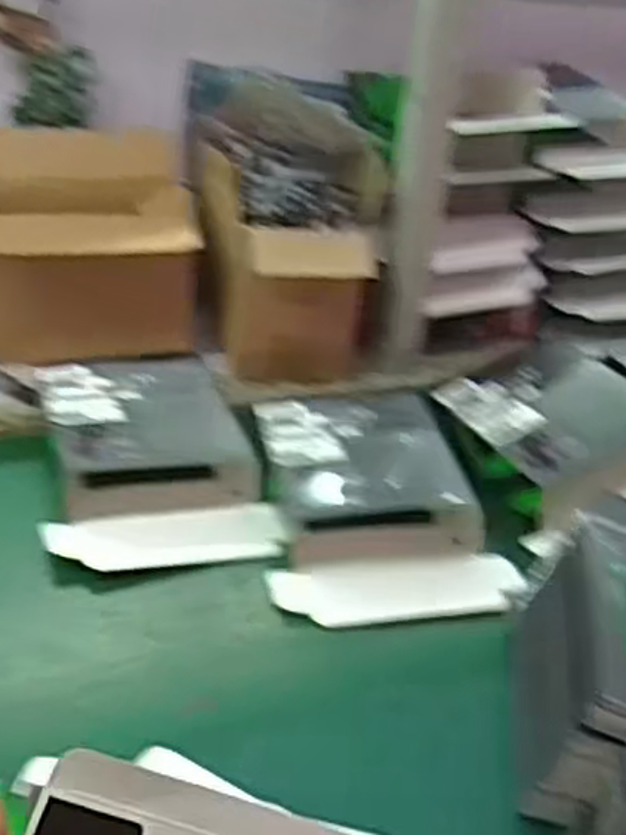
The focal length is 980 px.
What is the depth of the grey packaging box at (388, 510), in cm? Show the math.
Edge pixels: (264, 576), (523, 576)
True size ≈ 22.0 cm
Apparent size = 523 − 264 = 259 px
Distance = focal length × true size / apparent size = 980 × 22.0 / 259 = 83.2 cm
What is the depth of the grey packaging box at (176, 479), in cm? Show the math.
Edge pixels: (38, 530), (285, 530)
True size ≈ 21.6 cm
Apparent size = 285 − 38 = 247 px
Distance = focal length × true size / apparent size = 980 × 21.6 / 247 = 85.7 cm
